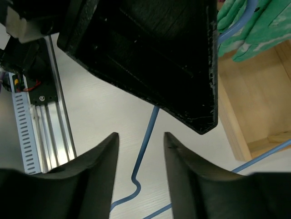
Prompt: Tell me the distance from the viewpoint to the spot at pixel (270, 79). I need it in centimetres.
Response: 48

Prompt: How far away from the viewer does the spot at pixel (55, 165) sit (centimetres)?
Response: 45

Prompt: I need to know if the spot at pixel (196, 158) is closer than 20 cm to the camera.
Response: yes

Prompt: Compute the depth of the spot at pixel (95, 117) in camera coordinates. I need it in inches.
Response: 19

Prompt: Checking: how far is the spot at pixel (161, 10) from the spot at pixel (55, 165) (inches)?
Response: 19

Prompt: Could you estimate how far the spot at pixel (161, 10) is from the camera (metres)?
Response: 0.07

